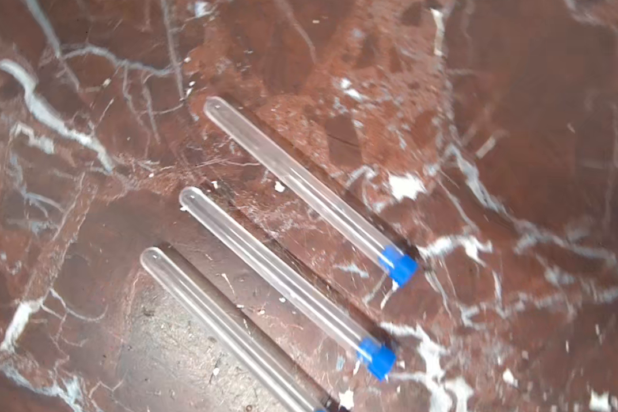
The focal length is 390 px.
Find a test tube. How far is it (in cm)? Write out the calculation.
Location: (380, 249)
Edges: (209, 98), (410, 277)
Size in the image = √((410 − 209)² + (277 − 98)²) = 269 px
Real size ≈ 16.3 cm
Distance from the camera = focal length × real size ÷ size in the image = 390 × 16.3 ÷ 269 = 23.6 cm
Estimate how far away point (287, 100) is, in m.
0.247
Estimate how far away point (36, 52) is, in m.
0.269
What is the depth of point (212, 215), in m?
0.244
